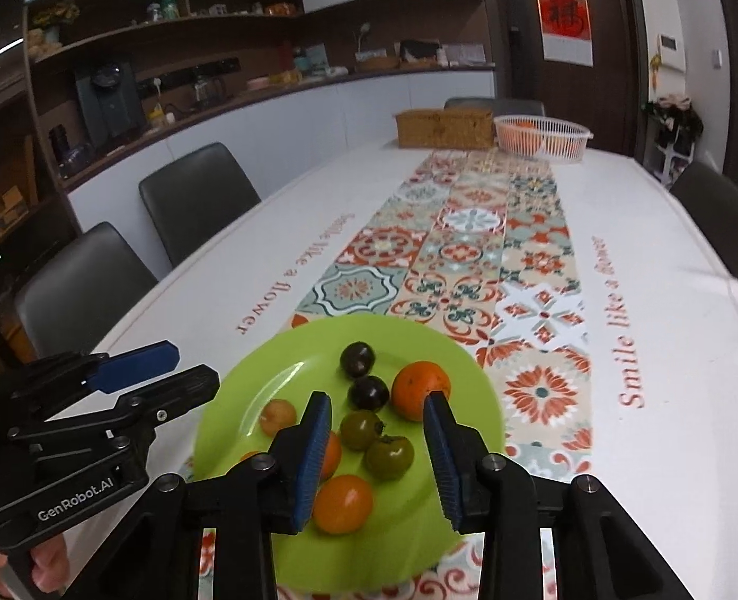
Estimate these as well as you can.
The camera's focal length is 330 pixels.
(1) camera to pixel [214, 84] distance pls
Give it in centimetres. Round it. Tell me briefly.
Solution: Maybe 120 cm.
(2) Please tell me the depth of pixel [380, 120] as seen from the camera. Give it in centimetres. Round it. Tell me briefly.
Solution: 169 cm, roughly.
(3) What's the range from the camera to pixel [213, 130] in centimetres? Round it. Answer in a sentence.
Solution: Pixel [213, 130] sits about 98 cm away.
(4) camera to pixel [117, 284] longer than camera to pixel [575, 281]? Reply YES or NO.
Solution: YES
(5) Not the pixel distance, the real one: how far is pixel [575, 281] from pixel [117, 284] in centimetres? Round it. Answer in a sentence.
Solution: I'd say 92 cm.
